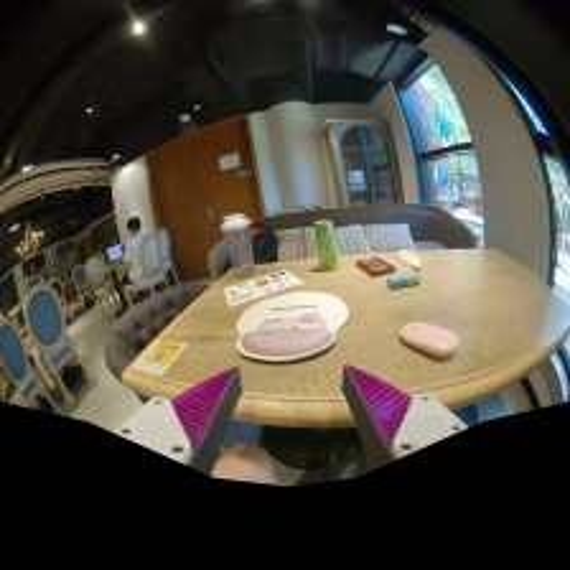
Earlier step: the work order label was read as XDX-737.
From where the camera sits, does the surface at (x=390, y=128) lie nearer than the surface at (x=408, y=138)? No.
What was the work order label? XDX-737
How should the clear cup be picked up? Grip it gently around its sides and keep it upright, in case it holds liquid.
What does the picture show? A gripper with purple-lined fingers faces a wooden table holding a few small items in a café-like room.
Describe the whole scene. A light wooden table with a mouse pad, a pink mouse, a green can-like container and other small items stands in front of a cushioned bench. Blue-backed chairs and a seated person are on the left, and windows let in daylight on the right. The ceiling is dark with small lights.
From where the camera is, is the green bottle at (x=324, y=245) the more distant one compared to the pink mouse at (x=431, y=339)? Yes.
